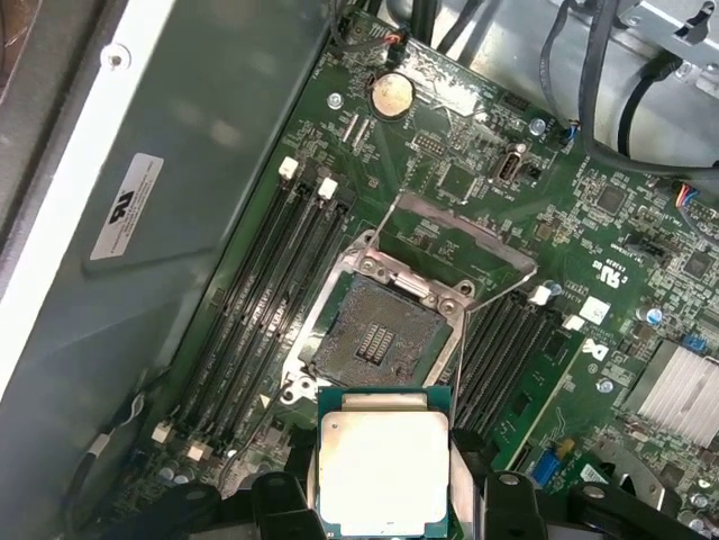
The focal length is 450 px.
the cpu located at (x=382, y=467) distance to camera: 0.149 m
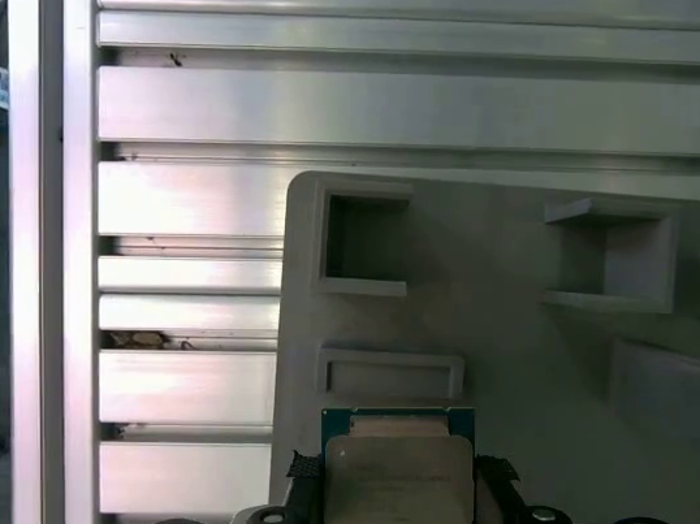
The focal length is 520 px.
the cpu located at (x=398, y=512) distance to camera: 0.143 m
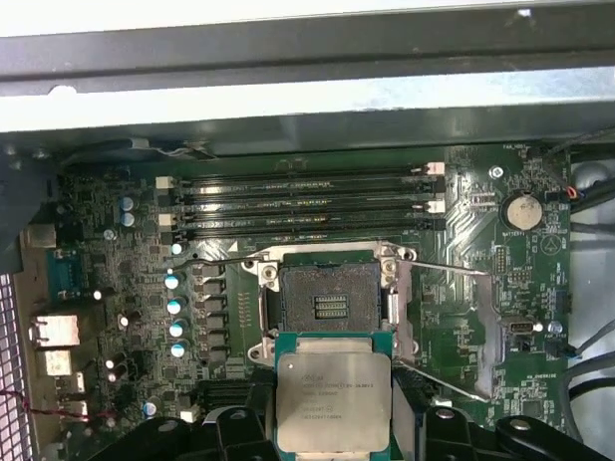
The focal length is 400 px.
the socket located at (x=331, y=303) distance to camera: 0.235 m
